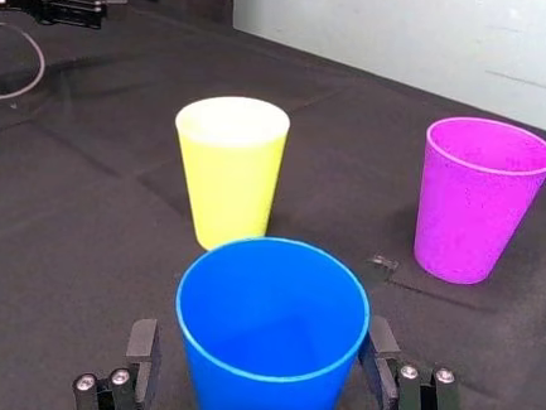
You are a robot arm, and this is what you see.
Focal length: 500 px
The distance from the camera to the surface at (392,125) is 47 cm.
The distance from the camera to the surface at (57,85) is 51 cm.
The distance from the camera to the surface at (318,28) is 94 cm.
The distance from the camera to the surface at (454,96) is 80 cm.
